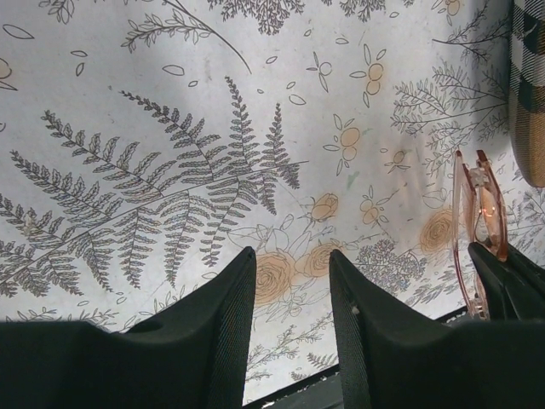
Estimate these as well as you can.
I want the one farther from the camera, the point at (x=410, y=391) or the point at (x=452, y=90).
In this photo, of the point at (x=410, y=391) and the point at (x=452, y=90), the more distant one is the point at (x=452, y=90).

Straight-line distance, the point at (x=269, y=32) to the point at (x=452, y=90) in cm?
The vector from the point at (x=269, y=32) to the point at (x=452, y=90) has a length of 12.8cm.

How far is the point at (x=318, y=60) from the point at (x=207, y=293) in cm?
The estimated distance from the point at (x=207, y=293) to the point at (x=318, y=60) is 12.9cm.

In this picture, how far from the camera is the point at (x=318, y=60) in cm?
The camera sees the point at (x=318, y=60) at a depth of 17.7cm.

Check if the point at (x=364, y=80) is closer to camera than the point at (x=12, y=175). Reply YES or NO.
NO.

